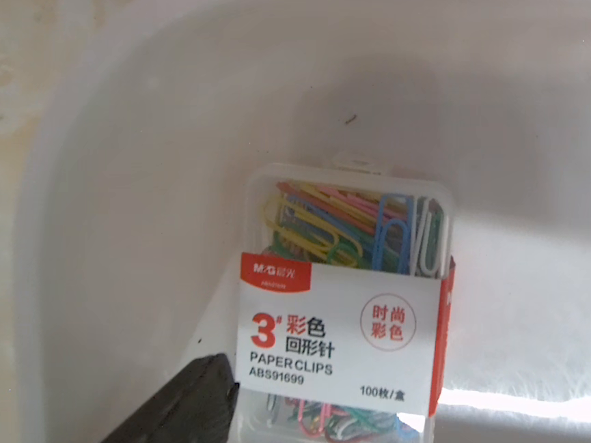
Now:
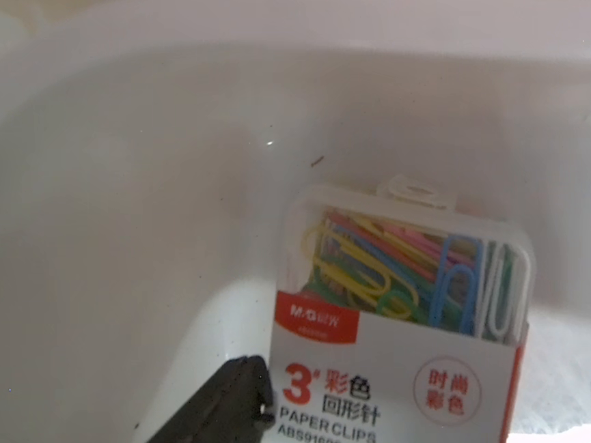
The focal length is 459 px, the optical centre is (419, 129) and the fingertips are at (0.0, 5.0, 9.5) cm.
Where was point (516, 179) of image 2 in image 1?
[524, 134]
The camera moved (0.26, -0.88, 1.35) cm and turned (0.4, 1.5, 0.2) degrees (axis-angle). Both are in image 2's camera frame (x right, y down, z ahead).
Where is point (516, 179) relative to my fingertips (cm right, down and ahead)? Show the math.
Same point in image 1: (524, 134)
Lens distortion: small
Without the rotation = (524, 134) rotated by (-0.4, -1.5, -0.2) degrees = (511, 137)
Parallax in y = 137 - 179 = -42 px
Pixels from centre = 137 - 129 = 8 px
Depth = (focal length * move down - pixels from centre * move ahead) / parallax = (459 * (-0.88) - 8 * 1.35) / (-42) = (-403.92 - 10.8) / (-42) = -414.72 / (-42) = 9.9 cm
Right of the camera = (x - centre x) * depth / focal length = (516 - 419) * 9.9 / 459 = 2.1 cm
Down from the camera = (y - centre y) * depth / focal length = (179 - 129) * 9.9 / 459 = 1.1 cm
Offset = (right, down, depth) - fingertips = (2.1, 1.1, 9.9) - (0.0, 5.0, 9.5) = (2.1, -3.9, 0.4) cm
Would closing now pinch that exact spot? no
